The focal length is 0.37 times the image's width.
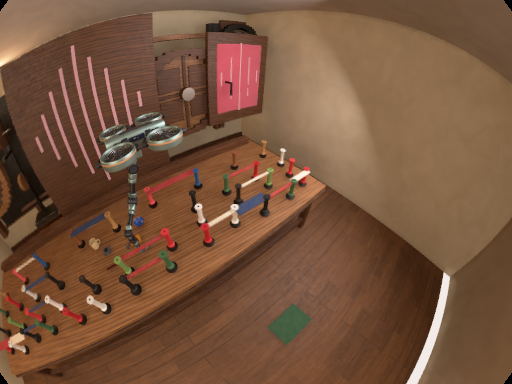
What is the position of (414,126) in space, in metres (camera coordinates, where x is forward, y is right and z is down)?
(1.922, 2.275, -0.940)

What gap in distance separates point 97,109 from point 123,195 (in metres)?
1.083

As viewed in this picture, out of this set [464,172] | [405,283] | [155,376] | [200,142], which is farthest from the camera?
[200,142]

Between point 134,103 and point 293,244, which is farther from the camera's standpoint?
point 293,244

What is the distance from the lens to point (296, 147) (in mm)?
3891

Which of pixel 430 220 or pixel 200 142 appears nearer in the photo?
pixel 430 220

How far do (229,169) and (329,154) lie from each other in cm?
200.0

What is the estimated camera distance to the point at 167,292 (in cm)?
123.3

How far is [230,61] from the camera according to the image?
238.2 cm

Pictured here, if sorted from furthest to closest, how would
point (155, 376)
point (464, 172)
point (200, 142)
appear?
1. point (200, 142)
2. point (464, 172)
3. point (155, 376)

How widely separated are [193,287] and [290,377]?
1488 millimetres

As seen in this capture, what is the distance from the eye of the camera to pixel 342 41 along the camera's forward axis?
207.3cm

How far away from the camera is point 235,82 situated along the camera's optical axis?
8.801 feet

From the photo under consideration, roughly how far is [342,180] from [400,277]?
2.078m

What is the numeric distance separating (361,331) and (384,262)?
1207 millimetres

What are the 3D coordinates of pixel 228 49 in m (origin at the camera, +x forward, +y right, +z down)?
(2.225, -0.407, -2.111)

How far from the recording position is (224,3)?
202.1 centimetres

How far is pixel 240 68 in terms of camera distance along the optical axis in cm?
257.2

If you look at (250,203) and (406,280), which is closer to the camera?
(250,203)

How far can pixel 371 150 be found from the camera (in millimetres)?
2656

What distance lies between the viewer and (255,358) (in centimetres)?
147.3

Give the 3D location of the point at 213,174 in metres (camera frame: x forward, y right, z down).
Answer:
(2.351, -0.540, -0.222)

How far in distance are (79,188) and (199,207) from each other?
5.872 feet
